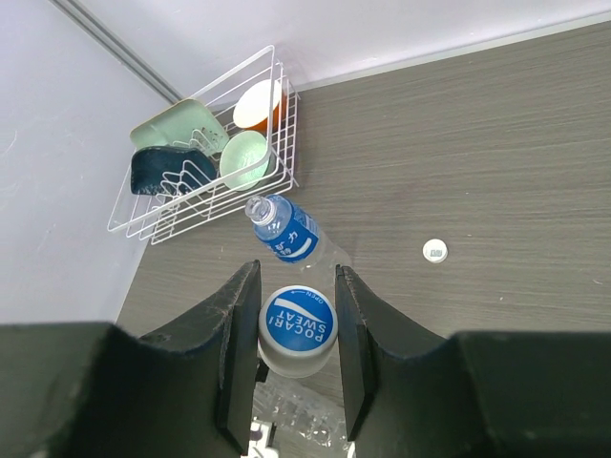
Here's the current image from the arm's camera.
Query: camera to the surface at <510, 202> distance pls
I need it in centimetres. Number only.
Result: 47.9
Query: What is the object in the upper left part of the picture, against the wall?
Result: A white wire dish rack
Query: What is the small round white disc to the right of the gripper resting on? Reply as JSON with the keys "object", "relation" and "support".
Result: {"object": "small round white disc", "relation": "on", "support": "wood-grain surface"}
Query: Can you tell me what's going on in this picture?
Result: A black gripper holds a round white object with a blue top above a wood-grain surface, with bottles nearby and a white wire rack of dishes by the wall.
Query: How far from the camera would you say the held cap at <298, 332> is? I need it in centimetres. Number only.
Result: 12.8
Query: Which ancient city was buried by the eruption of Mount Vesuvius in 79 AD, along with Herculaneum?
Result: Pompeii
